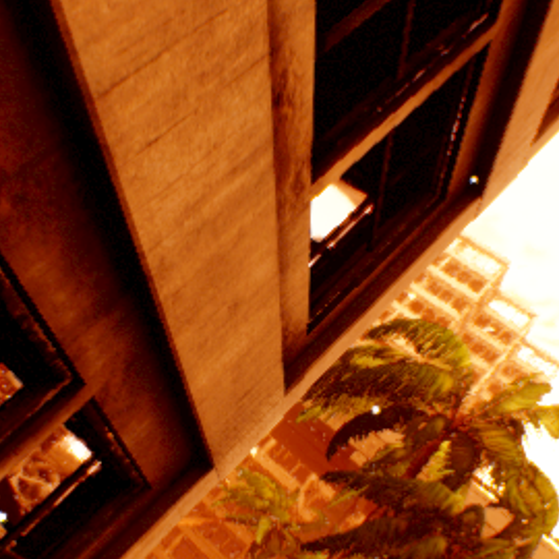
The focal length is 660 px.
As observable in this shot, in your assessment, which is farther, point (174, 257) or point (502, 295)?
point (502, 295)

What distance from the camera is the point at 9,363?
4.74m

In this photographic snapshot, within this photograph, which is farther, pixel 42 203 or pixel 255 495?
pixel 255 495

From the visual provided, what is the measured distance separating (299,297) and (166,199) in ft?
6.20

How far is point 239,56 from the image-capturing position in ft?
6.93

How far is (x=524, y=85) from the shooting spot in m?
4.59

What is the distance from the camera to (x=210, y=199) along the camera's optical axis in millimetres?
2421

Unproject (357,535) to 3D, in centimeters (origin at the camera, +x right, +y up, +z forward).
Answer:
(151, -510, 1282)

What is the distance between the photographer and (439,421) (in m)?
15.0

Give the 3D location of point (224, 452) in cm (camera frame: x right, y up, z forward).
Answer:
(-36, -112, 416)

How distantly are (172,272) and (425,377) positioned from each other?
12788 millimetres

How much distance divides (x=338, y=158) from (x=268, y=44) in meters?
1.25

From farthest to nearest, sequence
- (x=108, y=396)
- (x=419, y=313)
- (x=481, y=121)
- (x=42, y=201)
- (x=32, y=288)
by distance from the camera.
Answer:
(x=419, y=313)
(x=481, y=121)
(x=108, y=396)
(x=32, y=288)
(x=42, y=201)

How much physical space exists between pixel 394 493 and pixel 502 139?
9329 millimetres

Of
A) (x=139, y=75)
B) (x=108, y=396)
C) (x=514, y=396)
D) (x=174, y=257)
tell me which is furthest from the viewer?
(x=514, y=396)

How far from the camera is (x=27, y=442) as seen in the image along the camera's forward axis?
2.61m

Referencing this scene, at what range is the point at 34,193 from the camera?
1929 millimetres

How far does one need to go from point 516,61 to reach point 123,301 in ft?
10.4

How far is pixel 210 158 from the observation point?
89.9 inches

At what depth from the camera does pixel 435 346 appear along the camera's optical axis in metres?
15.0

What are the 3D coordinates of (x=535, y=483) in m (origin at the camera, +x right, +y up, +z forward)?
(6.21, -5.06, 16.21)

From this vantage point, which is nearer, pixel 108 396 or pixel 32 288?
pixel 32 288

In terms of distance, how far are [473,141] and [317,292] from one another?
1535 mm
